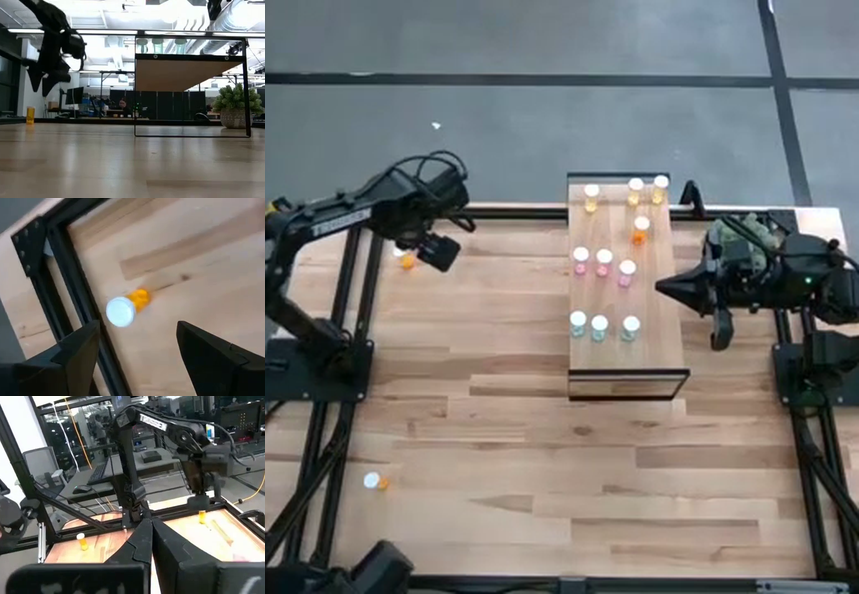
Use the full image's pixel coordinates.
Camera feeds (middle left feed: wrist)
Prompt: What's the depth of the orange medicine bottle located at (137, 299) in this frame?
Response: 18.2 cm

